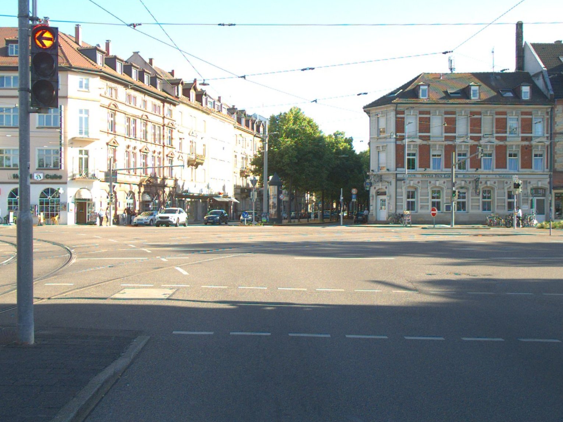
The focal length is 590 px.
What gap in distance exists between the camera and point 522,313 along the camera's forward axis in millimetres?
8875

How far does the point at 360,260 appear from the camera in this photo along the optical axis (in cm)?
1621

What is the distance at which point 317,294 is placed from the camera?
402 inches

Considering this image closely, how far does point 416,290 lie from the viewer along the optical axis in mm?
10919

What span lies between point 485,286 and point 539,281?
1.65 m

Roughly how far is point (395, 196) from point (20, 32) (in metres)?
53.8

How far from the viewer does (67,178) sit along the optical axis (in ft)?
186

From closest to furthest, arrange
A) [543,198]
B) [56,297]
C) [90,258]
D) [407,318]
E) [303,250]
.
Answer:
[407,318] → [56,297] → [90,258] → [303,250] → [543,198]

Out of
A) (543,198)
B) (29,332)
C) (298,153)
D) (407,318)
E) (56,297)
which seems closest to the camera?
(29,332)

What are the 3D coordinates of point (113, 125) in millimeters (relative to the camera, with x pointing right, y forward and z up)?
(-17503, 61684, 8545)

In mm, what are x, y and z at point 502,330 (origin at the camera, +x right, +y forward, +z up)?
(2785, 7578, -1444)

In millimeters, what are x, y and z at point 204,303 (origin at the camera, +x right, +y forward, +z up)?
(-1163, 8950, -1331)

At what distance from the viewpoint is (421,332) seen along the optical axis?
738 centimetres

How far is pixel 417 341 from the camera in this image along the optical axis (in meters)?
6.97

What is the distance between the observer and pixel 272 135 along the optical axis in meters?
69.5

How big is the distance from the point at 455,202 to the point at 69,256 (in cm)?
4766

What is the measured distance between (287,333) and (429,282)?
5.62 metres

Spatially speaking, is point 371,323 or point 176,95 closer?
point 371,323

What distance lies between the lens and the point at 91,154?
57950mm

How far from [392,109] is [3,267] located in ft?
160

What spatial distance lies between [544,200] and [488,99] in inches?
429

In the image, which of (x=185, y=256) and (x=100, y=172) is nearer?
(x=185, y=256)

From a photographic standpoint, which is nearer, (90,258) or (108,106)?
(90,258)
